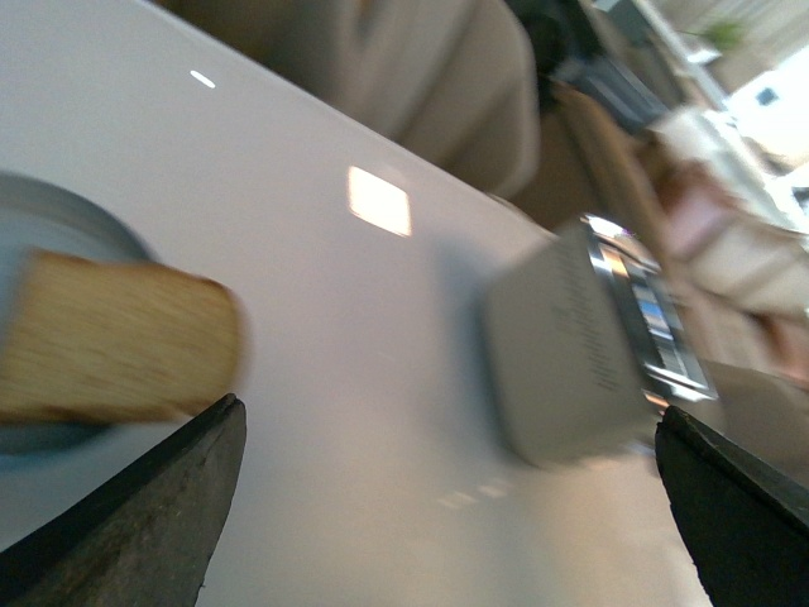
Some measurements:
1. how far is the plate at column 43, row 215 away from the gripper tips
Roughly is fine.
It measures 35 cm.
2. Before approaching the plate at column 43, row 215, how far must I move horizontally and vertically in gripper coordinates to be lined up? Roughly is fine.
Go 25 cm left and 4 cm down.
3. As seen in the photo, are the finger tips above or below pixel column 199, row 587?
In the photo, the finger tips are above pixel column 199, row 587.
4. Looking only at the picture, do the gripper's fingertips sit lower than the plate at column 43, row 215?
Yes.
